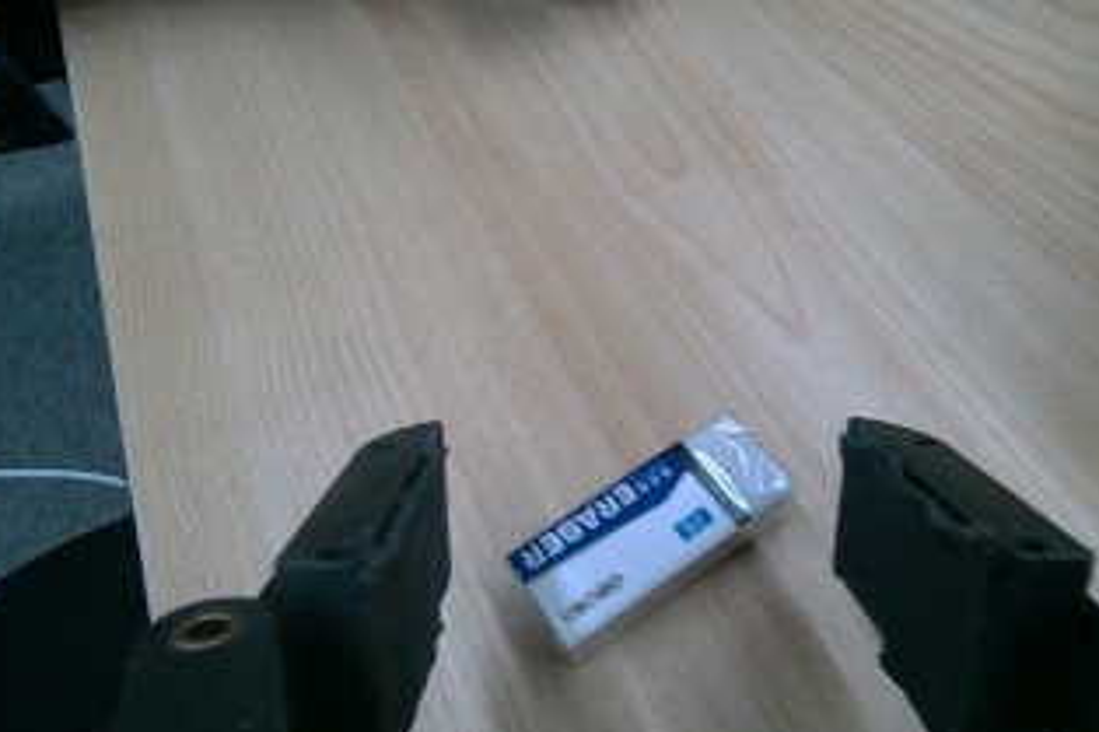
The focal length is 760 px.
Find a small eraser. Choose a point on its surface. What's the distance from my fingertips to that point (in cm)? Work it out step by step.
Where the fingertips would meet: pixel (640, 464), depth: about 11.2 cm
Small eraser: pixel (666, 520), depth: about 11.4 cm
Ahead = object depth - fingertip depth = 11.4 - 11.2 = 0.2 cm
Right of the fingertips: about 0.4 cm
Down from the fingertips: about 0.8 cm
Total distance = sqrt(ahead^2 + right^2 + down^2) = sqrt(0.2^2 + 0.4^2 + 0.8^2) = 0.9 cm
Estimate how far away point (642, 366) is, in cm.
14.2
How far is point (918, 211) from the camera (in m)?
0.155
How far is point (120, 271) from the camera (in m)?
0.170
